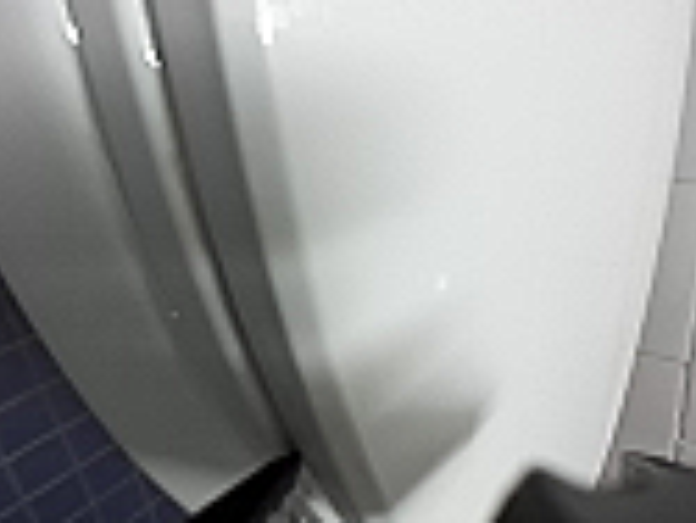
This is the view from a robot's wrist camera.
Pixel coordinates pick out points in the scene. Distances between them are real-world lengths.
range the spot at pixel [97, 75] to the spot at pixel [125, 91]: 0.8 cm
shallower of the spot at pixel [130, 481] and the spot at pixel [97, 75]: the spot at pixel [97, 75]
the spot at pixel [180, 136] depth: 9.3 cm
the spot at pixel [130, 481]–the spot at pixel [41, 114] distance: 60.4 cm
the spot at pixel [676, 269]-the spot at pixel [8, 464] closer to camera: the spot at pixel [676, 269]
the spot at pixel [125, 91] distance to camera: 9.3 cm
